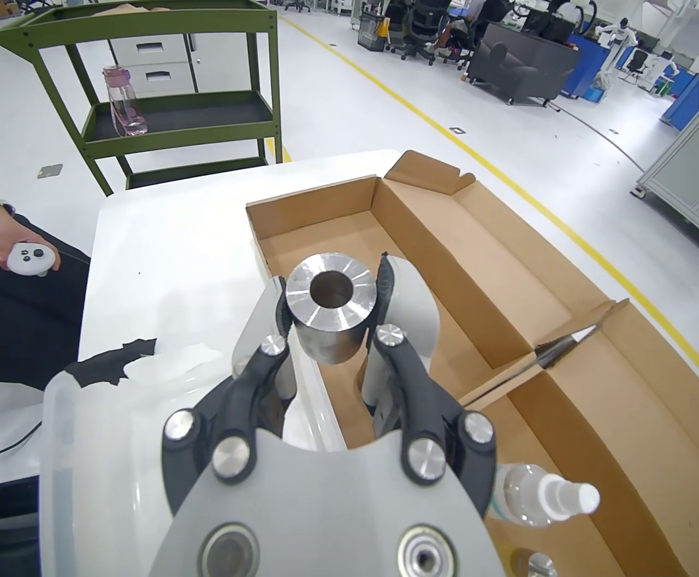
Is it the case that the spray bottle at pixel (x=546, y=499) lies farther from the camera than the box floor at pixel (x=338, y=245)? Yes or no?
No
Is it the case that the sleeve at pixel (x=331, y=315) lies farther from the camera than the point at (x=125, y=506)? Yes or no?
No
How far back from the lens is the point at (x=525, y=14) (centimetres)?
About 241.2 centimetres
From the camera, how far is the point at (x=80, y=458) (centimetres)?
About 22.3 centimetres
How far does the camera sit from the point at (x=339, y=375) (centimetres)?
About 28.8 centimetres
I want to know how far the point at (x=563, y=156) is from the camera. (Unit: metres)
About 1.939 metres
